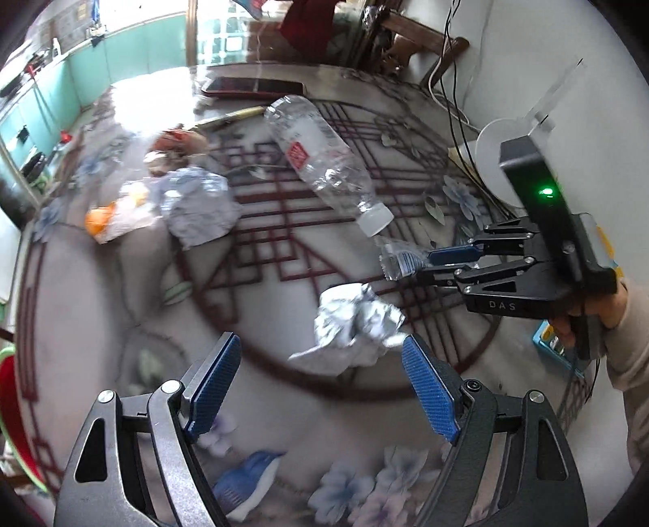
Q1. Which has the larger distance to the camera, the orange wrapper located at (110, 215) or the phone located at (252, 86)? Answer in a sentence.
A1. It would be the phone.

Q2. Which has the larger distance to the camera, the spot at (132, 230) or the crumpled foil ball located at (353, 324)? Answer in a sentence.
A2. It would be the spot at (132, 230).

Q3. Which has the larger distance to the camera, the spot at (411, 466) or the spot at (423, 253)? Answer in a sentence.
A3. It would be the spot at (423, 253).

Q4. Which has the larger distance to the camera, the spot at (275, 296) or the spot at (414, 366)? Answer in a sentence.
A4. It would be the spot at (275, 296).

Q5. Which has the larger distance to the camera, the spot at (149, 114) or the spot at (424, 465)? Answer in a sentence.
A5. It would be the spot at (149, 114).

